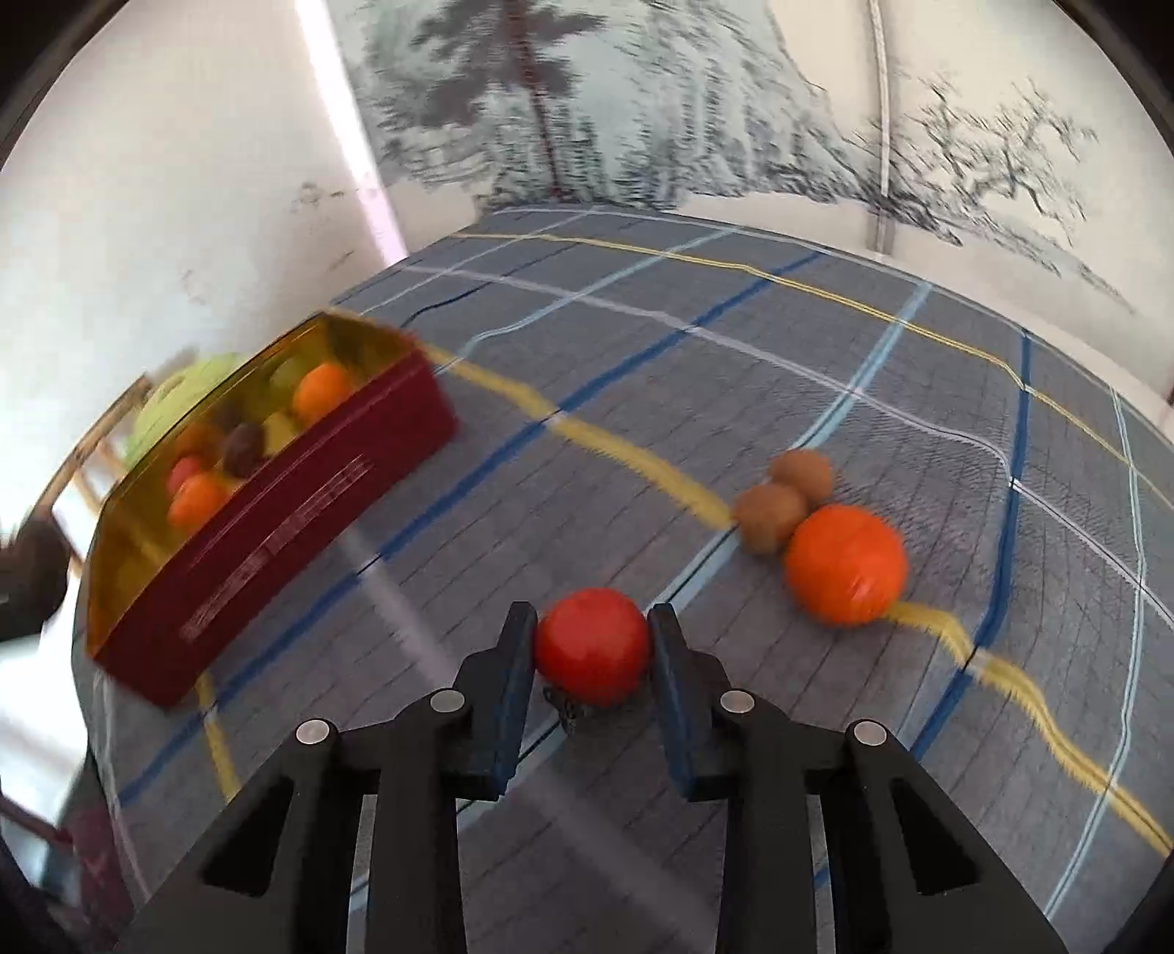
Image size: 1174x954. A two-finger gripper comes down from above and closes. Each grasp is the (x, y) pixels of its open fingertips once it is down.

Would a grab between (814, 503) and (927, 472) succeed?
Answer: No

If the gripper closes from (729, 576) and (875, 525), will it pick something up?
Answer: Yes

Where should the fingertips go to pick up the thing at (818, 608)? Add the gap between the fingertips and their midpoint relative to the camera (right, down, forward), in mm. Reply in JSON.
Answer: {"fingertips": [[697, 575], [909, 534]], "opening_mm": 81, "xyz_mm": [74, 19, 135]}

